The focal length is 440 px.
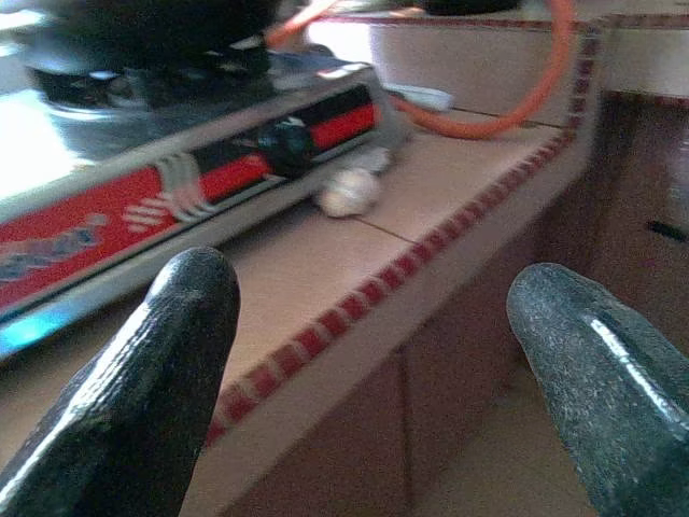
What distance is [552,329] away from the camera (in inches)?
3.24

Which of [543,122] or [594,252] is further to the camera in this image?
[594,252]

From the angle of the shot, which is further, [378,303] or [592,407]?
[378,303]

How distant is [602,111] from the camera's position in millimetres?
513

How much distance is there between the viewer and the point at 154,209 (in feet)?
0.96

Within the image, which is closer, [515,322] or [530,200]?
[515,322]

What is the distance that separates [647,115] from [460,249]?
31.0 cm

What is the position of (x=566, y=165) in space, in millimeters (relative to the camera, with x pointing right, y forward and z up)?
(250, 498, 105)

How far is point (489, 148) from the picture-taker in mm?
471

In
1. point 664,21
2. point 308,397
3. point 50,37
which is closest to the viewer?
point 308,397

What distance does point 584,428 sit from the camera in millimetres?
73

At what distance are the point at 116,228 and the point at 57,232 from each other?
0.106 ft

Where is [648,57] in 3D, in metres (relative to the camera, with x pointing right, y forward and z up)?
(0.311, 0.450, 0.207)

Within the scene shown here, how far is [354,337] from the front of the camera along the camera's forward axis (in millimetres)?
301

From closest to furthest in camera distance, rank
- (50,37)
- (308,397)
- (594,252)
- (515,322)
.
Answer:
(515,322) → (308,397) → (50,37) → (594,252)

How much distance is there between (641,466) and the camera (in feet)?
0.20

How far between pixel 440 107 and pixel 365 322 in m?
0.37

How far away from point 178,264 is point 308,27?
0.72 m

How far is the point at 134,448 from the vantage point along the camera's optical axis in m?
0.06

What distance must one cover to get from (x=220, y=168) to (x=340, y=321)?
14.5cm

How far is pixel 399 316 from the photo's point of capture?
33.7cm

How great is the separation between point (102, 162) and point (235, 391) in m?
0.17

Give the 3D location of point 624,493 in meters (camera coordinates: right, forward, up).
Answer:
(0.040, 0.063, -0.035)
